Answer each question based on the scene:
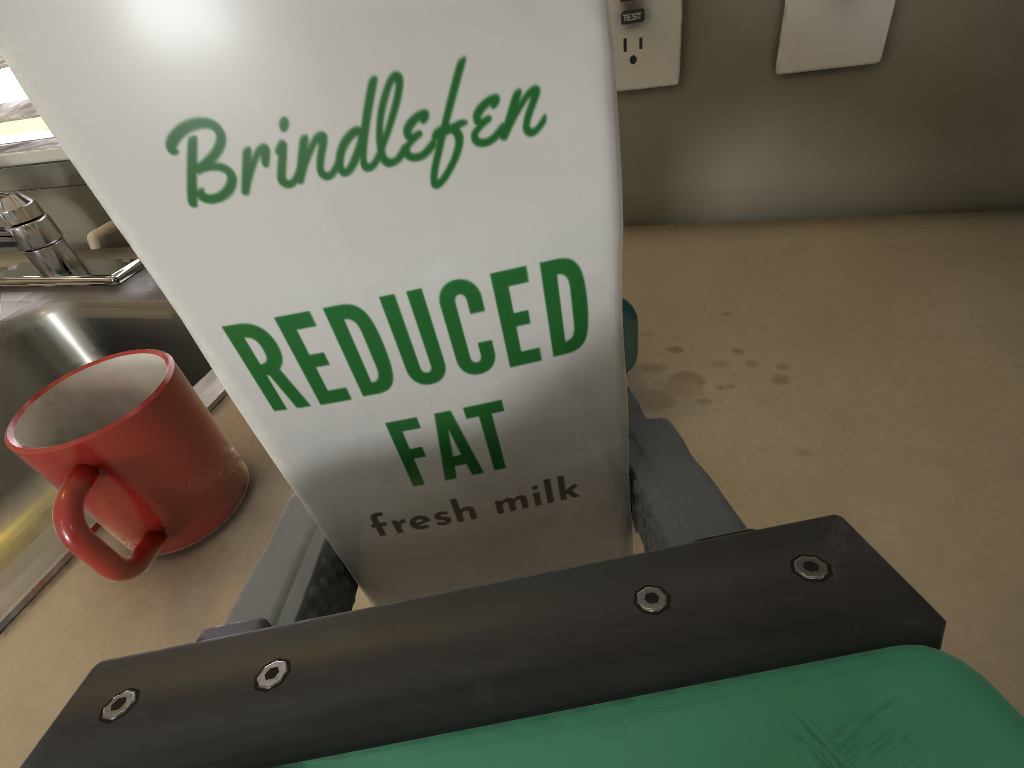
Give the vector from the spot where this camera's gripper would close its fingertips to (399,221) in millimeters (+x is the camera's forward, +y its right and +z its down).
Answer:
(-96, -6, -36)

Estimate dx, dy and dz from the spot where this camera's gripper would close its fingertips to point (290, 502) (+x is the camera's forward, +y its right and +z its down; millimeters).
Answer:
(-35, -46, 14)

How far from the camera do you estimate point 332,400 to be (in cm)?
8.6

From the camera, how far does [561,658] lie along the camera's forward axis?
0.063 m

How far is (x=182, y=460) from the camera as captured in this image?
0.280m

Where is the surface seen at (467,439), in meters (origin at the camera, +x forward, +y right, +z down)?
(0.094, -0.008, 0.010)

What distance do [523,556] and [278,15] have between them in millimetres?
105

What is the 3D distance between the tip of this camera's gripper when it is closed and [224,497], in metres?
0.221

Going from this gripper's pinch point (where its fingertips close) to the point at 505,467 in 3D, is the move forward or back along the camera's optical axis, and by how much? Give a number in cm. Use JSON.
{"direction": "back", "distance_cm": 6.4}

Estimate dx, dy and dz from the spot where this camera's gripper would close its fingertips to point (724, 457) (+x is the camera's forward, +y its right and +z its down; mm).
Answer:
(129, 127, 26)

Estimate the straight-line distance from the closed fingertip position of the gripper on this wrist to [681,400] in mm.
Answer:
204

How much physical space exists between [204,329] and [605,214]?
59 mm

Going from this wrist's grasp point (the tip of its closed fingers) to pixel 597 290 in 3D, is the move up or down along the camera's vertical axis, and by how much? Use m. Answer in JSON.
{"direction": "up", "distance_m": 0.029}

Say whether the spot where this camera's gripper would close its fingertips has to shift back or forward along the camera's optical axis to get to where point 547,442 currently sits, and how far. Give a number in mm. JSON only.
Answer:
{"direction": "back", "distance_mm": 67}

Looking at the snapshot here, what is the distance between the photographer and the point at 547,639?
0.066 metres

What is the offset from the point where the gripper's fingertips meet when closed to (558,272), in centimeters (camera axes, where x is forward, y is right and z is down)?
(-8.8, 1.5, -3.1)

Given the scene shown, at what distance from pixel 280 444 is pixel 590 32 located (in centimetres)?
7.7

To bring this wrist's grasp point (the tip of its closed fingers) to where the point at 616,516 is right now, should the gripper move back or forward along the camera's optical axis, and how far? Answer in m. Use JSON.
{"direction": "back", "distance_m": 0.049}

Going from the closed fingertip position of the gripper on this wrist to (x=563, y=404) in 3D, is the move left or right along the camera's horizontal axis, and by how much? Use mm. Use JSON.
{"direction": "right", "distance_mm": 18}

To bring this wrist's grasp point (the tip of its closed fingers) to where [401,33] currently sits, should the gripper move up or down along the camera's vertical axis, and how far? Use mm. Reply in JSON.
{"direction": "up", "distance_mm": 52}
